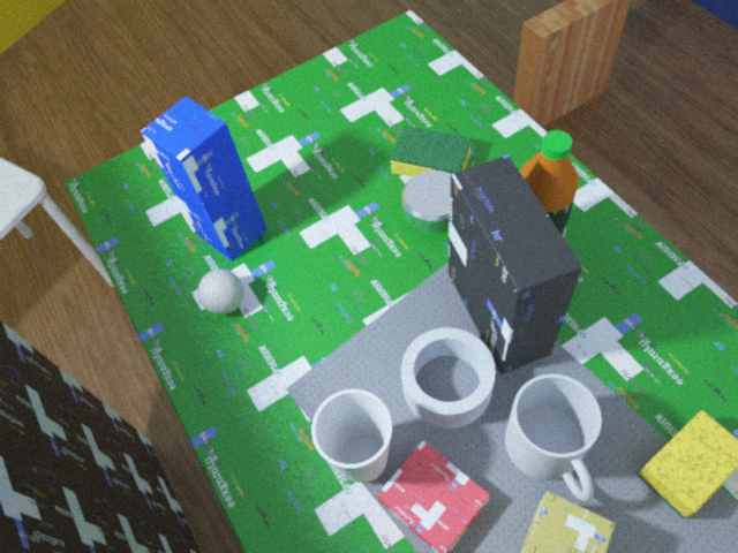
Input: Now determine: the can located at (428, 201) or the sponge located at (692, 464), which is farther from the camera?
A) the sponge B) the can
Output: B
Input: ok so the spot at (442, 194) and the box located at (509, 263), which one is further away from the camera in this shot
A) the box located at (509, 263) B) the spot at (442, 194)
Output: B
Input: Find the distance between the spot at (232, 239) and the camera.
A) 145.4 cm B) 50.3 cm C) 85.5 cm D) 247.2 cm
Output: C
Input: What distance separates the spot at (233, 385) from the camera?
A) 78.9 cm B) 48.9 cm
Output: A
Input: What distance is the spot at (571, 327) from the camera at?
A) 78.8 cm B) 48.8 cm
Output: A
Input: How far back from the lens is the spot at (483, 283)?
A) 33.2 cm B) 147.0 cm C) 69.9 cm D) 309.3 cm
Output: C
